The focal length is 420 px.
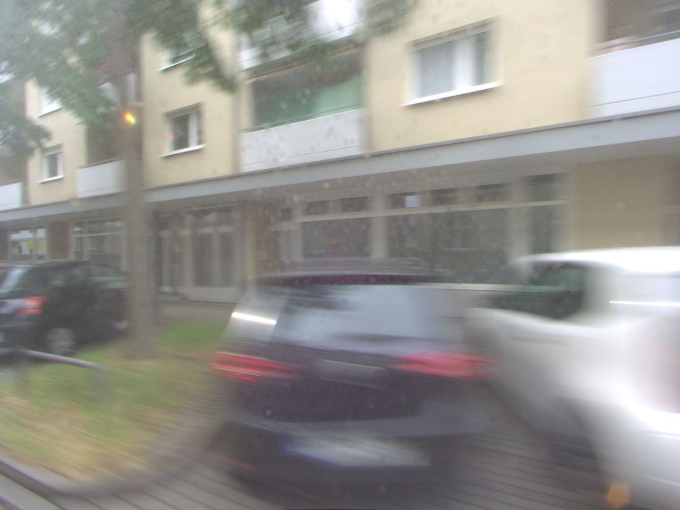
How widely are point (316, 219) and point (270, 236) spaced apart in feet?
7.83

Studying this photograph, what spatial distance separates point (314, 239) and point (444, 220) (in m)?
3.50

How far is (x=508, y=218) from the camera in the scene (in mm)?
8654

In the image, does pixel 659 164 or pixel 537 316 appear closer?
pixel 537 316

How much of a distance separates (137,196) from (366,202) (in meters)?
8.29

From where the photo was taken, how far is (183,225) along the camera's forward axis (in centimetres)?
1340

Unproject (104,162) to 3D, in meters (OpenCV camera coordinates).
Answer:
(-8.67, -3.29, 15.22)

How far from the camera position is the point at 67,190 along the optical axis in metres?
17.0

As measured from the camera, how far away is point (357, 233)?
1041 cm

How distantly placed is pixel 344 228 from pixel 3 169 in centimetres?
2026

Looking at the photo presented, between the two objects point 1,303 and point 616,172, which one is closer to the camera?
point 1,303

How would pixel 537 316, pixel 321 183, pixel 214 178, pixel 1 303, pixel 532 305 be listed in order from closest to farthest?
pixel 537 316 → pixel 532 305 → pixel 1 303 → pixel 321 183 → pixel 214 178

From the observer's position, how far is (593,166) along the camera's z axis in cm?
791

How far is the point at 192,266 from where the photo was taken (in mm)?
14254

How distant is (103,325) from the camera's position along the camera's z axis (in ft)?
23.4

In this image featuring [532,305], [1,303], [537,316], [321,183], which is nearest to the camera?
[537,316]

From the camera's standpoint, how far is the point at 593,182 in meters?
7.92

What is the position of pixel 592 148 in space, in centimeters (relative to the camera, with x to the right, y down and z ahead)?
(395, -161, 666)

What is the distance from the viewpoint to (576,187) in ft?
26.4

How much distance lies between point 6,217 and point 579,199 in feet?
66.3

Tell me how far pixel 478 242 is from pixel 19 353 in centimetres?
869

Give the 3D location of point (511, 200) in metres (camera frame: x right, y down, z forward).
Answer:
(3.48, -1.06, 8.62)
